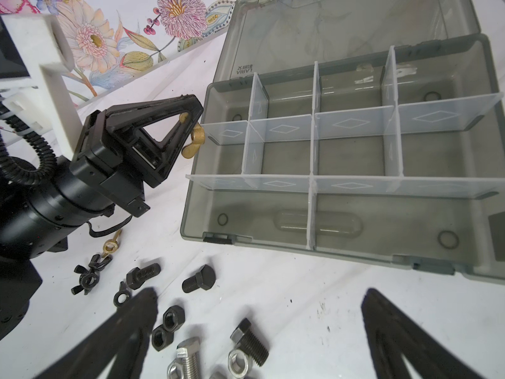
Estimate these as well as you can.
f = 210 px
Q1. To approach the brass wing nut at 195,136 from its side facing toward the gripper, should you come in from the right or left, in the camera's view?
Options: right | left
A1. right

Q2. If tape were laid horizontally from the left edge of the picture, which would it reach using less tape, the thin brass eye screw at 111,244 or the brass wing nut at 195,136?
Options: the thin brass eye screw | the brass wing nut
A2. the thin brass eye screw

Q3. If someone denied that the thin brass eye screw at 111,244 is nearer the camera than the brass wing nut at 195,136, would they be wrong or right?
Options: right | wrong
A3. right

